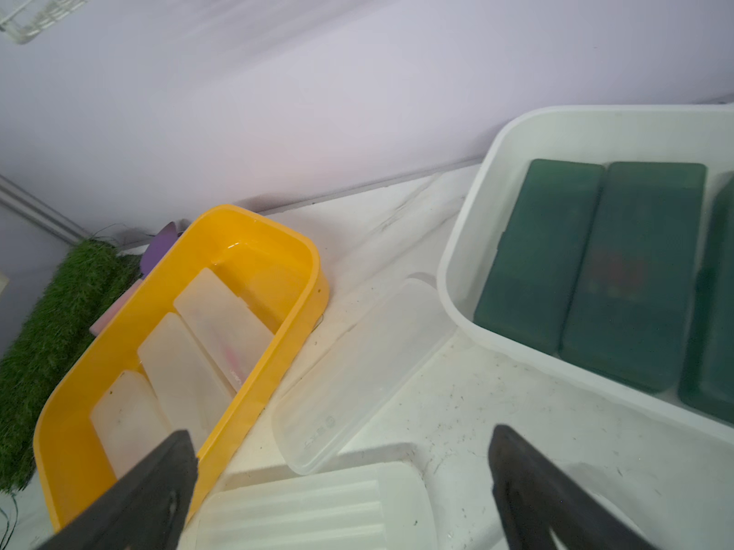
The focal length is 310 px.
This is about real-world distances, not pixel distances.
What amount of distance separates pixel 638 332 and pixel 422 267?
7.49 inches

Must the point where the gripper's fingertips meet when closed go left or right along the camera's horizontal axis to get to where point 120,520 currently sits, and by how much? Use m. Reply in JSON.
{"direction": "left", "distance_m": 0.044}

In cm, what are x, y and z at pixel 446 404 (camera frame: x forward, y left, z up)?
(29.8, -7.2, -11.2)

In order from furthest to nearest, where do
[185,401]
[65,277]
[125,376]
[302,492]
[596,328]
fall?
[65,277] > [125,376] > [185,401] > [302,492] > [596,328]

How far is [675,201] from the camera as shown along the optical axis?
29.5cm

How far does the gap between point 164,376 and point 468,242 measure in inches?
15.41

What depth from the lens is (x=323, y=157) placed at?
1.482 feet

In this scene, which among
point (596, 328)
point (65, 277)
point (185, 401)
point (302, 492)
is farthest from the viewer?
point (65, 277)

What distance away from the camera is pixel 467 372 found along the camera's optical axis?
1.005 ft

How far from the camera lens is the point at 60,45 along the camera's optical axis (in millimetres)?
322

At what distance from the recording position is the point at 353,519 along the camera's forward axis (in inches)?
10.74

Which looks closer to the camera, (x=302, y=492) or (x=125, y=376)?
(x=302, y=492)

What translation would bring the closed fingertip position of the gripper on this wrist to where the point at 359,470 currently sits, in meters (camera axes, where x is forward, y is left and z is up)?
(0.192, 0.000, -0.119)

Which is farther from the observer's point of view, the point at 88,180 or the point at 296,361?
the point at 88,180

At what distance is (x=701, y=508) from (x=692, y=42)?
0.404m

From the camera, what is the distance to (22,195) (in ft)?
1.658

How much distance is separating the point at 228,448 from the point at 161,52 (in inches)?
16.61

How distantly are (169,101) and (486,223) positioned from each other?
420 mm

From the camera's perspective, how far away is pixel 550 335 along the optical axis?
273 millimetres

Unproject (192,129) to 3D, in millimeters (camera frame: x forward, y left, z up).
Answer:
(411, 248, 193)

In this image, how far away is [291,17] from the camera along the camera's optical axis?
0.312 meters

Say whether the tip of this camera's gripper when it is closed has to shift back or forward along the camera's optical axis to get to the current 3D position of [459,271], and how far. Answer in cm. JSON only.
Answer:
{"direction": "forward", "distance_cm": 20.5}

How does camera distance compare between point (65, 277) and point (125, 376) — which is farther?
point (65, 277)

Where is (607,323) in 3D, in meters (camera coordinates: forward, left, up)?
(0.266, -0.189, -0.035)

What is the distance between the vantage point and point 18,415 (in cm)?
38.1

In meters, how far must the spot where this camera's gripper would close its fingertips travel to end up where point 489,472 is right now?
0.224

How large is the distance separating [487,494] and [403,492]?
0.221 feet
